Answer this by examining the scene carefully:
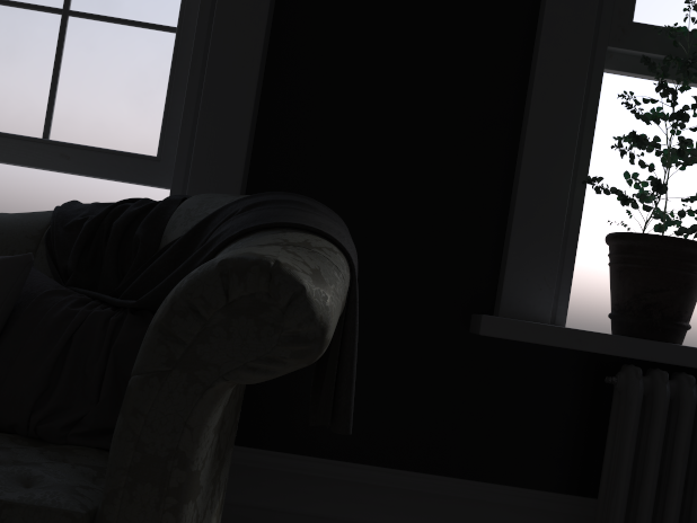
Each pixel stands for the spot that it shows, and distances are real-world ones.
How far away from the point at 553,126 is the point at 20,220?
1.75 metres

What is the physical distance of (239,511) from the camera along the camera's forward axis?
3.47 metres

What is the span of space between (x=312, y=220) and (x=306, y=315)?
0.48 meters

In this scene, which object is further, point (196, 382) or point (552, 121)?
point (552, 121)

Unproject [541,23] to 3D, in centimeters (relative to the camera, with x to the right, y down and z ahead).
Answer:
(67, -82, 346)

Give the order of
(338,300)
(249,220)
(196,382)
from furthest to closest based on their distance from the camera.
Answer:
(249,220) > (338,300) > (196,382)

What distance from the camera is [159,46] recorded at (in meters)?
3.56

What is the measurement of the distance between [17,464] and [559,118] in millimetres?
2153

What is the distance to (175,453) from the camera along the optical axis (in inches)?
72.9

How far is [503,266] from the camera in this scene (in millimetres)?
3458

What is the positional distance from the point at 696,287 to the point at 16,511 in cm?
228

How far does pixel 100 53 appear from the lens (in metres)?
3.56

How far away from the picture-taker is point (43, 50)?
3562 mm

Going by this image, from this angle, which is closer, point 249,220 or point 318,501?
point 249,220

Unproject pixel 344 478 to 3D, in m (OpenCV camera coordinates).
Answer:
(-0.01, 0.76, 3.49)

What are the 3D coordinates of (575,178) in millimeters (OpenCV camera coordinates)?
(791, -288, 3458)

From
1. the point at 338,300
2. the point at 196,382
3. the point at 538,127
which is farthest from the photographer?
the point at 538,127

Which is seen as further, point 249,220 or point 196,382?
point 249,220

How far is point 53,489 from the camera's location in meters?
1.95

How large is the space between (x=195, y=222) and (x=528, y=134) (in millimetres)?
1324

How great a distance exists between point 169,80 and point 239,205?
1171mm

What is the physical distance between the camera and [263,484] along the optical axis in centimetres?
349

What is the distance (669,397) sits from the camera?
313cm
